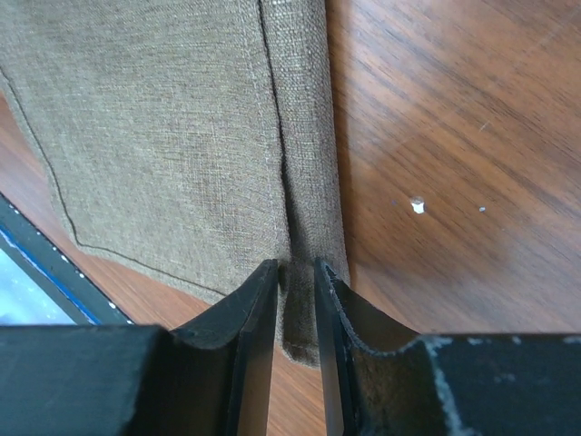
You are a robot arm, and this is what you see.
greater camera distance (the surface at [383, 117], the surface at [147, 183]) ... the surface at [147, 183]
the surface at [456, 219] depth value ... 4.9 in
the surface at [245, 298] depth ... 3.9 in
